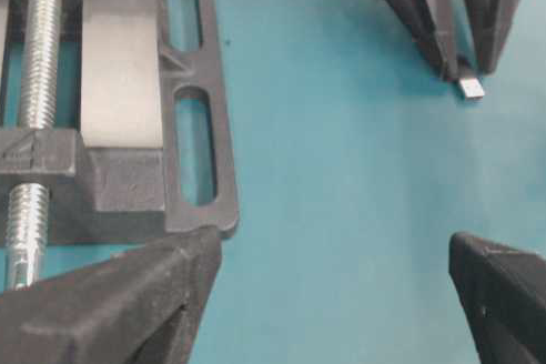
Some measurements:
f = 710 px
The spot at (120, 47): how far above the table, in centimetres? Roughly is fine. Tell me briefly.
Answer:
The spot at (120, 47) is 3 centimeters above the table.
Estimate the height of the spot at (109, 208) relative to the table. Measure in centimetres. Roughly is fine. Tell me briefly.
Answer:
The spot at (109, 208) is 3 centimeters above the table.
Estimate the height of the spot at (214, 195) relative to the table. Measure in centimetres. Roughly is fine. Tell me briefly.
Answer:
Measured up from the table, the spot at (214, 195) is at 0 centimeters.
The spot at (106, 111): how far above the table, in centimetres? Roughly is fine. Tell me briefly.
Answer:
Relative to the table, the height of the spot at (106, 111) is 3 centimeters.
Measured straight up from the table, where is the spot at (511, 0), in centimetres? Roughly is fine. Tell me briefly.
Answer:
Measured up from the table, the spot at (511, 0) is at 5 centimeters.
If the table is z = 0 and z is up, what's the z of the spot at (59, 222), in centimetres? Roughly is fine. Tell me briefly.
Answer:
Measured up from the table, the spot at (59, 222) is at 2 centimeters.
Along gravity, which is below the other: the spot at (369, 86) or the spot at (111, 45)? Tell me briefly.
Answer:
The one that's lower is the spot at (369, 86).
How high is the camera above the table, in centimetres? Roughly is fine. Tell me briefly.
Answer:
The camera is 28 centimeters above the table.
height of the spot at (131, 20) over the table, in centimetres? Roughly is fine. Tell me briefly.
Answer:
Relative to the table, the height of the spot at (131, 20) is 3 centimeters.
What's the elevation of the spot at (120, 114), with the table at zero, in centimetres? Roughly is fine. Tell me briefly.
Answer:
Relative to the table, the height of the spot at (120, 114) is 3 centimeters.
